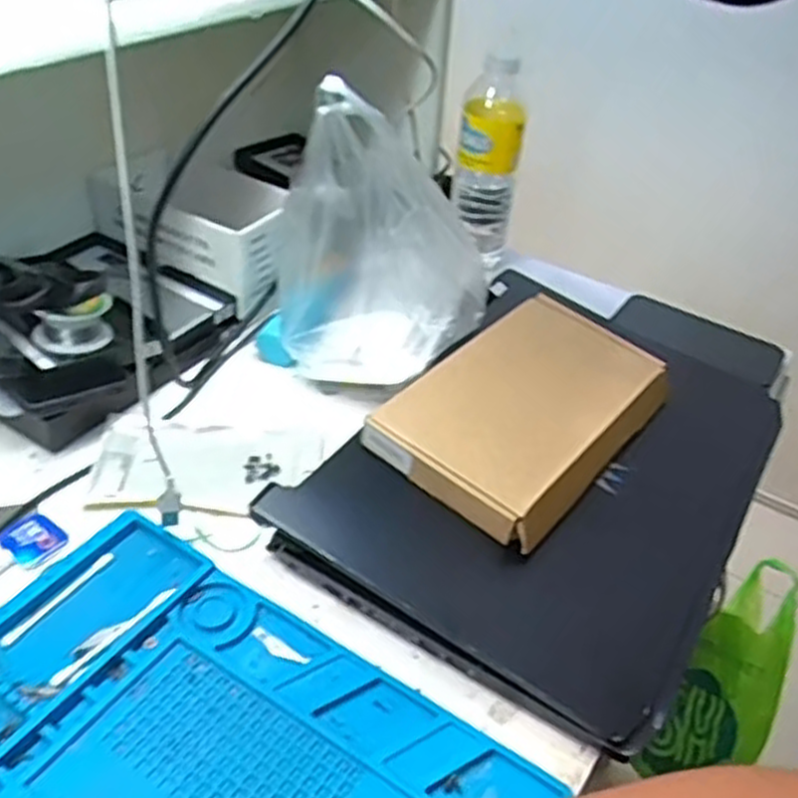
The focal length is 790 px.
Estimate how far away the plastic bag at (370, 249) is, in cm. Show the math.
Edges: (332, 74), (332, 383)
Real span ~ 23.9 cm
Span in the image = 383 - 74 = 309 px
Distance from the camera = focal length * real span / span in the image = 790 * 23.9 / 309 = 61.1 cm
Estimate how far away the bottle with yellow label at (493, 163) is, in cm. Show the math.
Edges: (519, 59), (485, 265)
Real span ~ 21.1 cm
Span in the image = sqrt((519 - 485)**2 + (265 - 59)**2) = 209 px
Distance from the camera = focal length * real span / span in the image = 790 * 21.1 / 209 = 79.8 cm
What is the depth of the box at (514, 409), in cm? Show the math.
Edges: (592, 320), (434, 499)
Real span ~ 17.4 cm
Span in the image = sqrt((592 - 434)**2 + (499 - 320)**2) = 239 px
Distance from the camera = focal length * real span / span in the image = 790 * 17.4 / 239 = 57.5 cm
